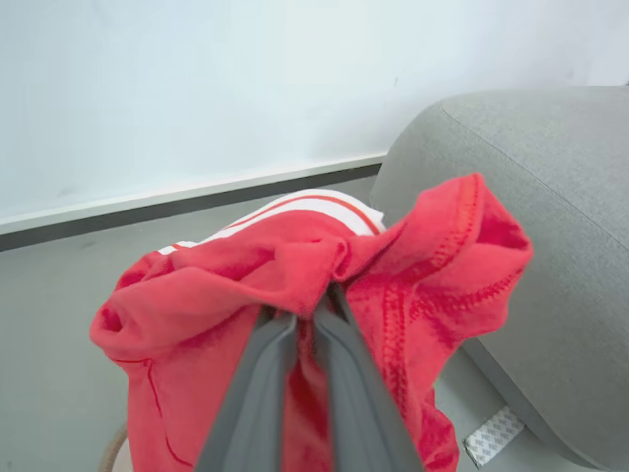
Are the camera and the grey seat @ (598, 230) separated by more than 0.7m? Return a boolean.
Answer:
false
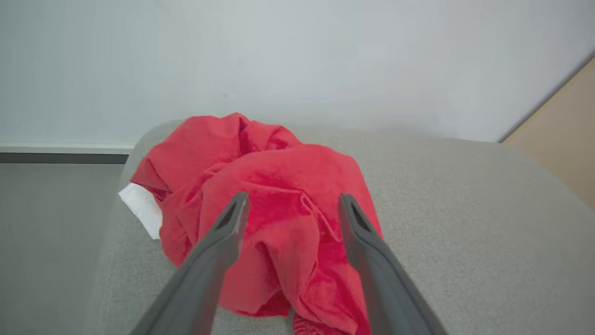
Are the camera and the grey seat @ (465, 210) separated by more than 0.24m? Return a boolean.
Answer:
true
